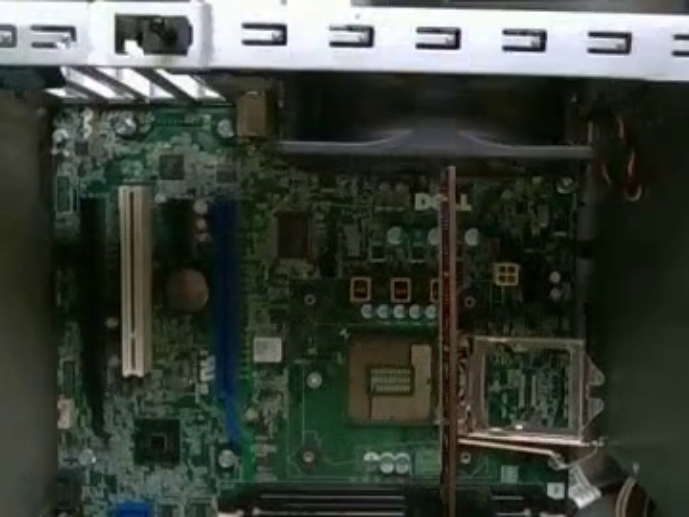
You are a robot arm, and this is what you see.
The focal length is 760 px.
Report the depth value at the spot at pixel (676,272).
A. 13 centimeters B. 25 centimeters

B.

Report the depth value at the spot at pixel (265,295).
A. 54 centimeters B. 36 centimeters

B.

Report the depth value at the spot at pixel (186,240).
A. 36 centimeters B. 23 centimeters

A.

